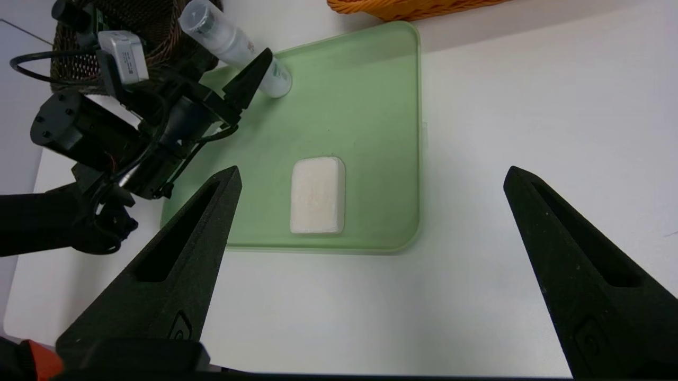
The surface at (273, 325) sits 15.7 inches from the camera.
The distance of the surface at (512, 43) from the surface at (410, 191) is about 7.3 inches.
From the lens, the surface at (410, 191) is about 14.3 inches away.
In camera coordinates, the surface at (304, 217) has a depth of 14.9 inches.
